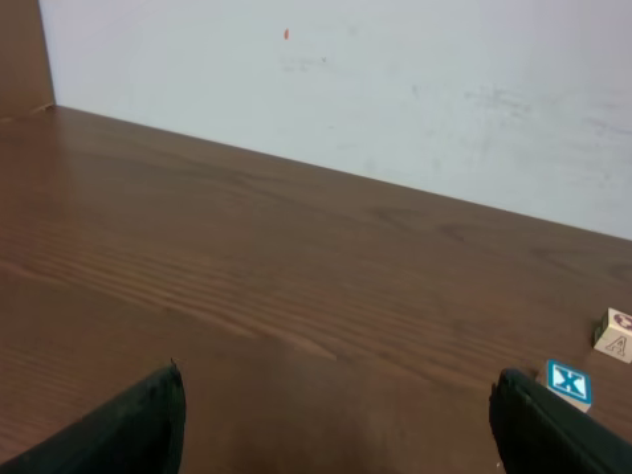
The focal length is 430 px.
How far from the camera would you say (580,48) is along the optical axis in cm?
47.2

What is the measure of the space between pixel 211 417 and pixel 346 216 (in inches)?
11.66

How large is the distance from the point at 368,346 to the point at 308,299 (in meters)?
0.069

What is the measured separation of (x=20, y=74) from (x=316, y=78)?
410 mm

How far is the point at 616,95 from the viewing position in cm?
48.5

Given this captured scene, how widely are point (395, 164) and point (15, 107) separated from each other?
0.534m

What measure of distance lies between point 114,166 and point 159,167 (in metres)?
0.051

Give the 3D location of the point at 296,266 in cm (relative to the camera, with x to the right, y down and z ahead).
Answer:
(-1.8, 2.8, 41.3)

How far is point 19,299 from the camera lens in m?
0.332

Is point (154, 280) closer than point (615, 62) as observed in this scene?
Yes

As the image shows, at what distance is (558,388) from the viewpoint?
28.3 centimetres

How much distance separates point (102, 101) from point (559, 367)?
0.683 metres

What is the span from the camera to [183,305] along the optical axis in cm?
35.0

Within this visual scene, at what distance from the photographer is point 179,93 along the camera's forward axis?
62.4cm

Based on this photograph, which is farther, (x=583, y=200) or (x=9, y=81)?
(x=9, y=81)

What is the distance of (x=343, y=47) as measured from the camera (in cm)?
53.8

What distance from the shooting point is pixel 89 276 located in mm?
365

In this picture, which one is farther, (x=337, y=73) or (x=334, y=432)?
(x=337, y=73)

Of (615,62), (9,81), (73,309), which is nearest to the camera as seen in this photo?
(73,309)

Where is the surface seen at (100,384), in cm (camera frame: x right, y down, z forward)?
(-13.7, 9.4, 27.9)

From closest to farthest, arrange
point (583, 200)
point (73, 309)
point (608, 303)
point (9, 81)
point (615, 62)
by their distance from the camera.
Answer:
1. point (73, 309)
2. point (608, 303)
3. point (615, 62)
4. point (583, 200)
5. point (9, 81)

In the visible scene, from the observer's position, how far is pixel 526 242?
515 mm

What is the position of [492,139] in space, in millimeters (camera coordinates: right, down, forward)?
(229, -126, 545)
